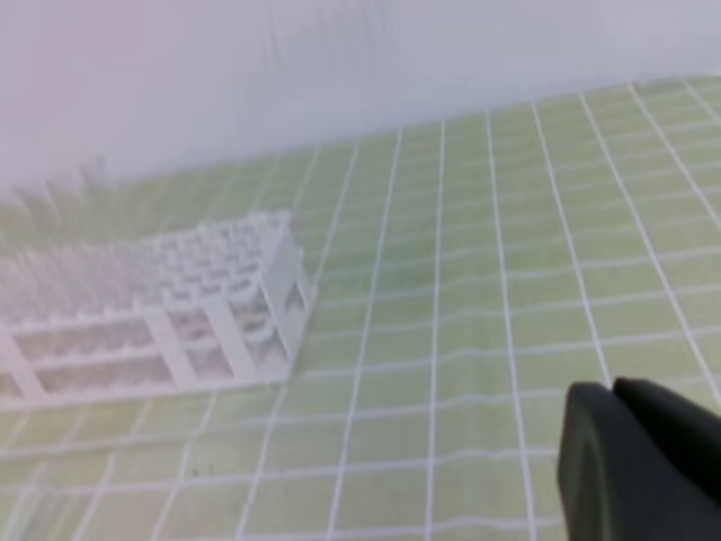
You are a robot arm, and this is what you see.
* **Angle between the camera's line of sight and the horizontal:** 30°
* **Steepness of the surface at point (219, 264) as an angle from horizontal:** 3°
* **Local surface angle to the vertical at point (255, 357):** 1°
